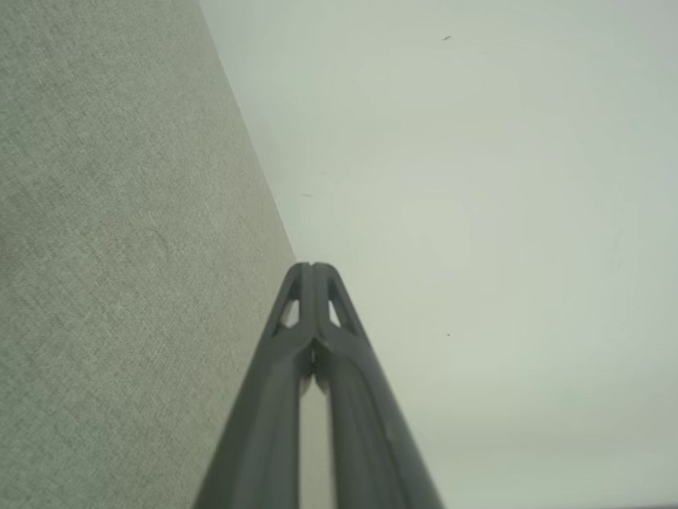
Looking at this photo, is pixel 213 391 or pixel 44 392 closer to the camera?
pixel 44 392

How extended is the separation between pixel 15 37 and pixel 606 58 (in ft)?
2.075

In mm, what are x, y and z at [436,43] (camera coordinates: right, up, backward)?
(125, 271, -514)

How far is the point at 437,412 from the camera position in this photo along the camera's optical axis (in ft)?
3.227

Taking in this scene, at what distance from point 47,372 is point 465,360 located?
2.770 ft

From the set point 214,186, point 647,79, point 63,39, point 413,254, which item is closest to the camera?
point 63,39

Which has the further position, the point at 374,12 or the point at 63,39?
the point at 374,12

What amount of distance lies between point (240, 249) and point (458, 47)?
407 mm

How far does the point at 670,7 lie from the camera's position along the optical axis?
1.594 ft

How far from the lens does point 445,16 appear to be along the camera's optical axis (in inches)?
19.49

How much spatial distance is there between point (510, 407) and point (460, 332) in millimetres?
292

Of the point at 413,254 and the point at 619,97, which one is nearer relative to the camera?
the point at 619,97

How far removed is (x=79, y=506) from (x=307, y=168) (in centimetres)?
52.5

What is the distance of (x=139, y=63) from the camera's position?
21.1cm

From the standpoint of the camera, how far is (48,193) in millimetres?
142

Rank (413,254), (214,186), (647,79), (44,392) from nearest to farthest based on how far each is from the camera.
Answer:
1. (44,392)
2. (214,186)
3. (647,79)
4. (413,254)

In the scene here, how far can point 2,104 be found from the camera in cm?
12.6

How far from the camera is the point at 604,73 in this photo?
53.7 centimetres

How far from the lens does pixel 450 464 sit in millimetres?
1120

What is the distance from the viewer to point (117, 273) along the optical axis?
0.566ft

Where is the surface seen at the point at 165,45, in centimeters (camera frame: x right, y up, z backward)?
(-11.3, 13.7, -24.4)

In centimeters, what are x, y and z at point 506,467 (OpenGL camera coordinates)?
(44.4, -56.8, -113.0)

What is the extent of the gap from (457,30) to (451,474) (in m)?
1.108
